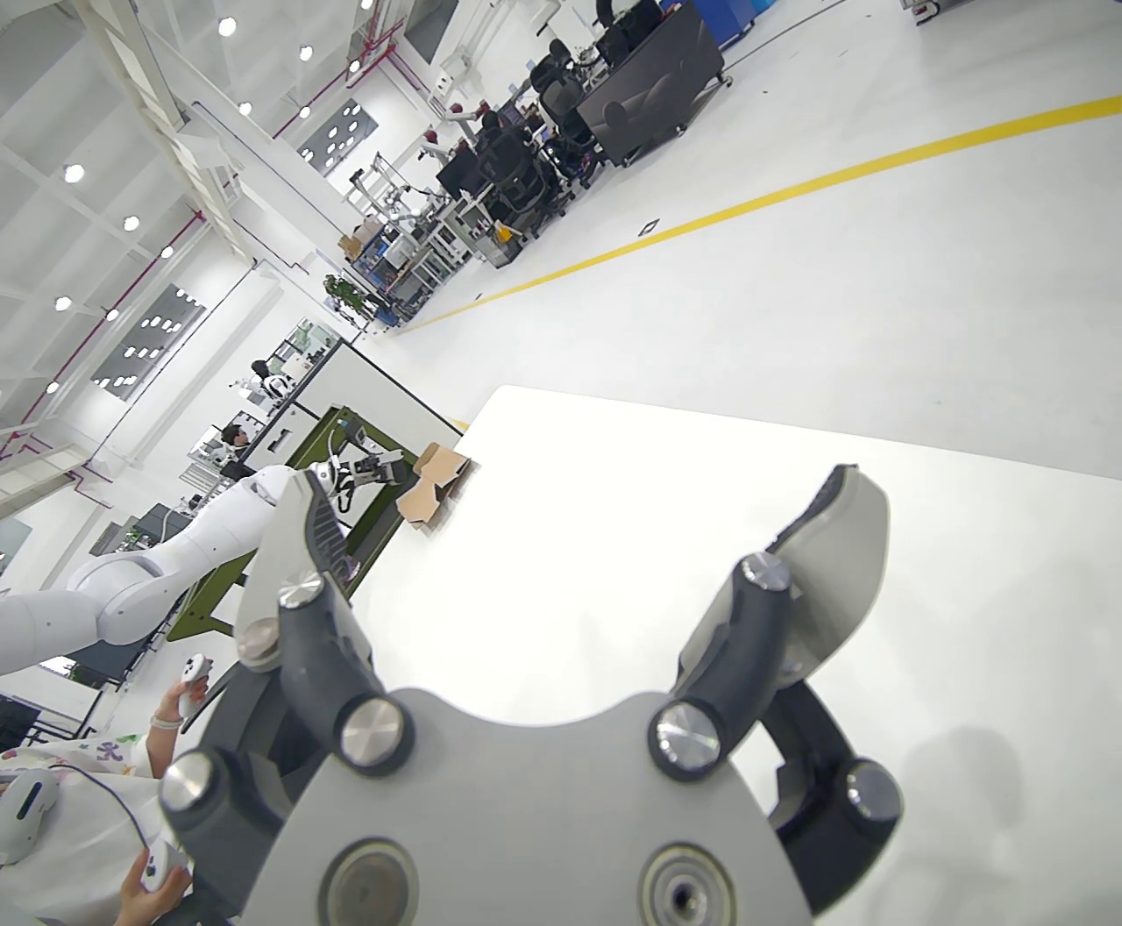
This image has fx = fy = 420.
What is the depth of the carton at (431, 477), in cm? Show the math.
True size ≈ 14.8 cm
Endpoints: (405, 520), (449, 449)
Size in pixels = √((449 - 405)² + (520 - 449)²) = 84 px
Depth = focal length · true size / size in pixels = 420 · 14.8 / 84 = 74.0 cm
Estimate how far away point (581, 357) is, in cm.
215.3
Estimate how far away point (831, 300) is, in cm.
123.7
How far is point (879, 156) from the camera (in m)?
1.446
